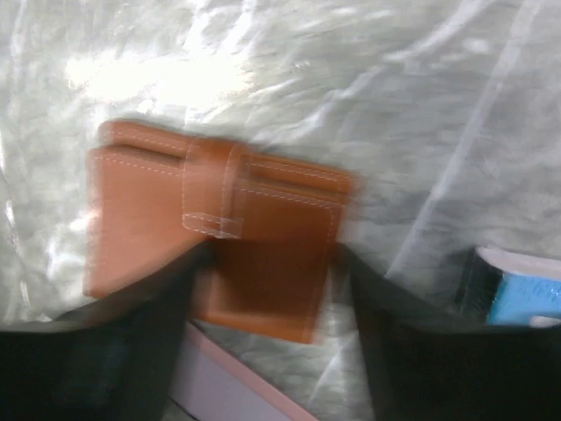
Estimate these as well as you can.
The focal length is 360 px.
**Question:** How far is the spot at <526, 295> from me, looking through this camera? Reply in plain English.
**Answer:** About 0.130 m.

**Question:** I want to know how far the wallet at <217, 221> is from the camera. Reply in plain English.
**Answer:** Roughly 0.137 m.

**Question:** how far between the spot at <134, 356> and the spot at <526, 295>
Reply in plain English.
**Answer:** Roughly 0.132 m in a straight line.

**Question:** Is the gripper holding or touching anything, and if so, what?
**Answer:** Possibly the brown wallet; contact is unclear

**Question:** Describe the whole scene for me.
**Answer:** A brown leather wallet with pale stitching and a strap lies on a shiny, wrinkled silvery surface. Two dark, blurry gripper fingers reach in from the bottom of the view. Part of a blue item with a pale edge shows at the right, and a pale, flat item with a pinkish edge shows at the bottom.

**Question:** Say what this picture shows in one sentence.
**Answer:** A slightly blurry close-up shows a brown stitched wallet on a crinkled, reflective grey surface, with dark gripper fingers in front of it.

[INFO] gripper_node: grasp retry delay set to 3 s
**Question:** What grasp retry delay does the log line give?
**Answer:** 3 s

